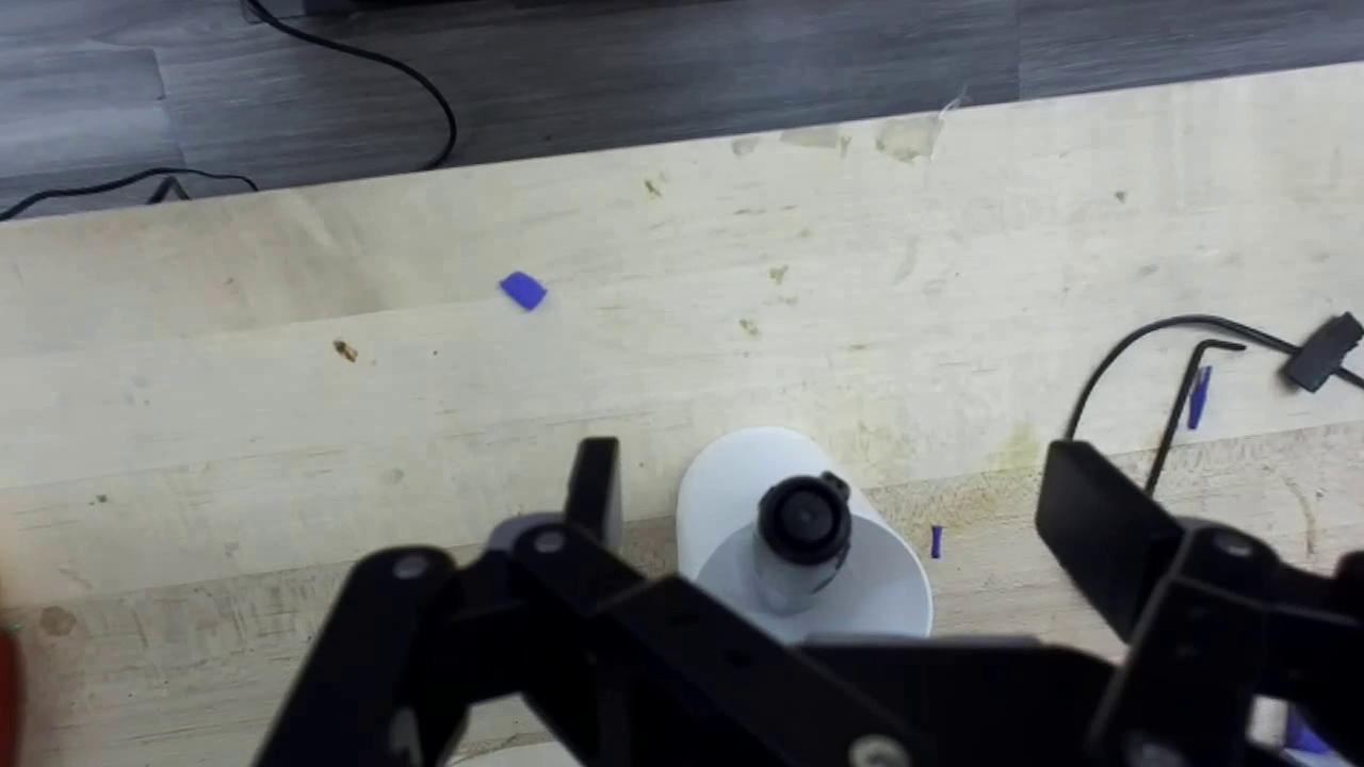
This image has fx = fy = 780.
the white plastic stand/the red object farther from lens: the red object
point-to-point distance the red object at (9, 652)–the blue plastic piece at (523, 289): 237 mm
